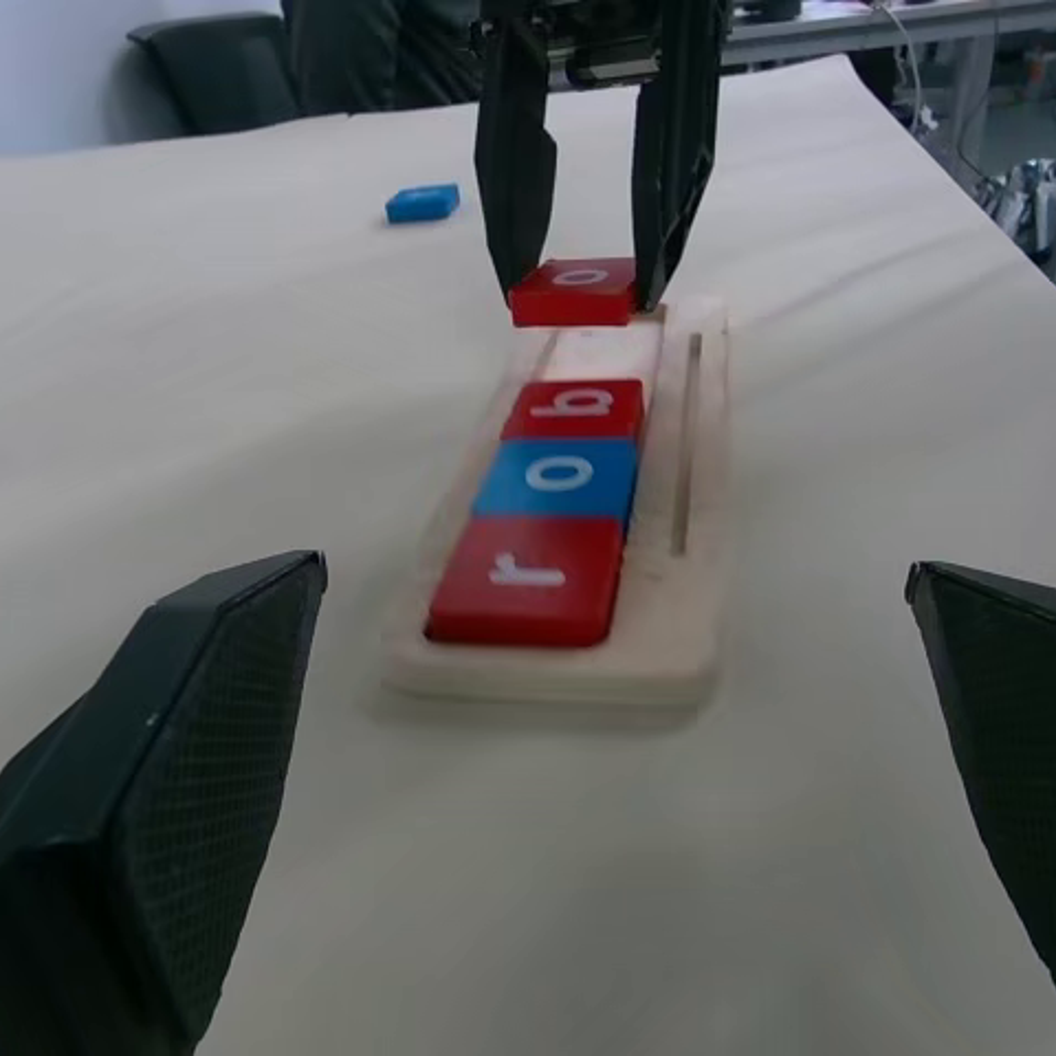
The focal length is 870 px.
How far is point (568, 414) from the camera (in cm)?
19.4
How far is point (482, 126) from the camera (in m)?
0.209
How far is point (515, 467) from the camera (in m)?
0.181
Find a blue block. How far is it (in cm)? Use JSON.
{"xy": [540, 478], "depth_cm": 17.6}
